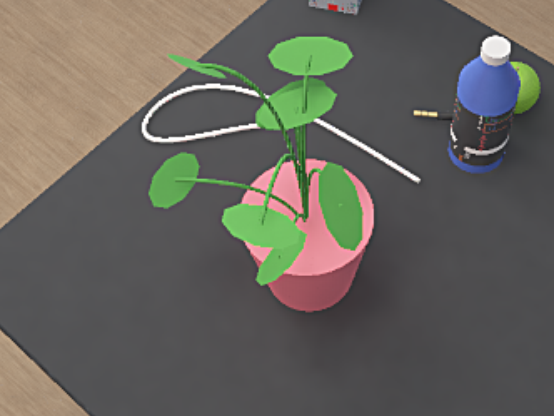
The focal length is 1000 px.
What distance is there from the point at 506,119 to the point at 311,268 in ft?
0.982

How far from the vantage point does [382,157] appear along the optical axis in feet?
4.030

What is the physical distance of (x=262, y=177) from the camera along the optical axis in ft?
3.534

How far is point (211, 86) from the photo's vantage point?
130.3 centimetres

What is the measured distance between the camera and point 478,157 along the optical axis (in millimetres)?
1188

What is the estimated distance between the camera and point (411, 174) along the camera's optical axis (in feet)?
3.981

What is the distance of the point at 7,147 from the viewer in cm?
208.2

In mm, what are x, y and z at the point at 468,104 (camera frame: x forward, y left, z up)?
(1117, -212, 115)

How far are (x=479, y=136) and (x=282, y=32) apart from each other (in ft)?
1.106

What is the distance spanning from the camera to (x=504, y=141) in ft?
3.865

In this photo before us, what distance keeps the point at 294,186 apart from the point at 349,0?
37.9cm

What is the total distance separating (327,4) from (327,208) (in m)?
0.586

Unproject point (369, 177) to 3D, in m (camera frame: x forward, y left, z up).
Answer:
(1.221, -0.113, 0.037)

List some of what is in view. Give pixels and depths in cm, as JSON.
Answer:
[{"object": "bottle", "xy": [484, 109], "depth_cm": 110.8}]

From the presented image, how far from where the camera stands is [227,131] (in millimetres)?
1264
